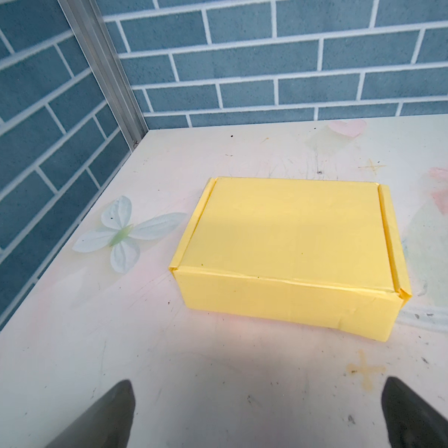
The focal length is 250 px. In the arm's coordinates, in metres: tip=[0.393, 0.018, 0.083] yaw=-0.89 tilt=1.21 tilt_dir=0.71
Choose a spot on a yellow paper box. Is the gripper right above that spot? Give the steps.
Yellow paper box: pixel (291, 248)
Spot straight below the gripper: (265, 429)
Error right in the image ≈ 0.023 m
Error up in the image ≈ 0.089 m
Image right, in the arm's axes = (cos(yaw), sin(yaw)) = (cos(-0.89), sin(-0.89)) = (0.629, -0.777)
Image up, in the arm's axes = (-sin(yaw), cos(yaw)) = (0.777, 0.629)
Move = error right · image right + error up · image up = 0.023 · (0.629, -0.777) + 0.089 · (0.777, 0.629) = (0.084, 0.038) m
Goal = tip + move = (0.393, 0.018) + (0.084, 0.038) = (0.477, 0.056) m
Distance to move = √(0.084² + 0.038²) = 0.092 m
Lined up (within 0.02 m)? 0.092 ≥ 0.02, so no
